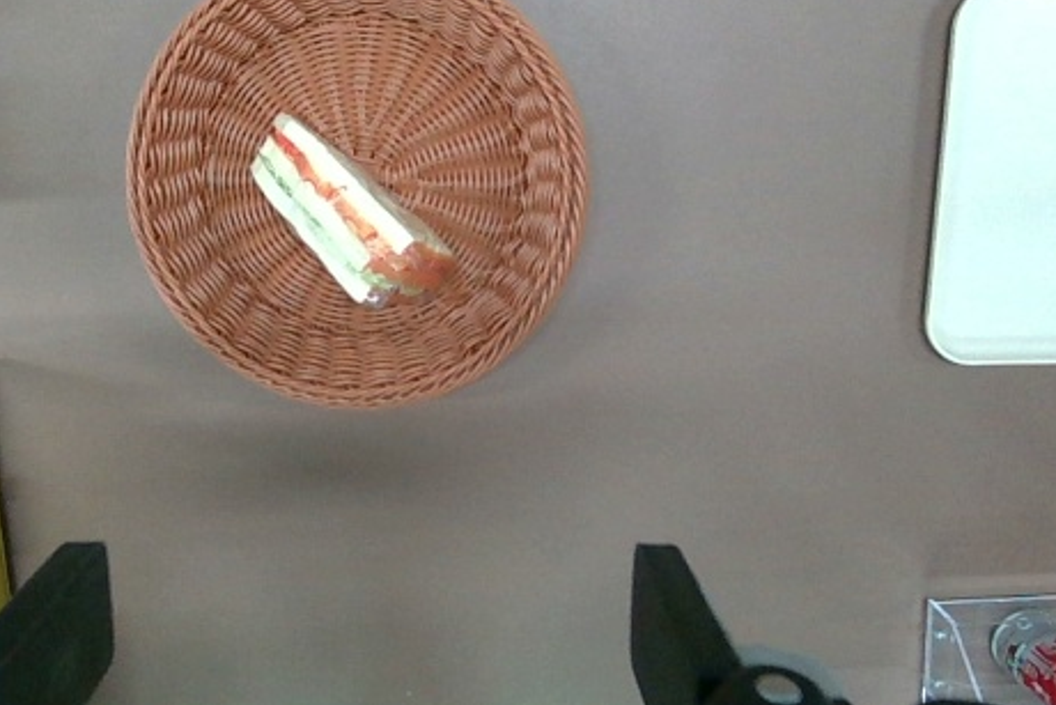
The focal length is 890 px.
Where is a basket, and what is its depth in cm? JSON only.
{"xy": [451, 125], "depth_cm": 59.7}
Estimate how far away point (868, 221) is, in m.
0.619
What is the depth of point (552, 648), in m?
0.683
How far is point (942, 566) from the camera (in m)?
0.667
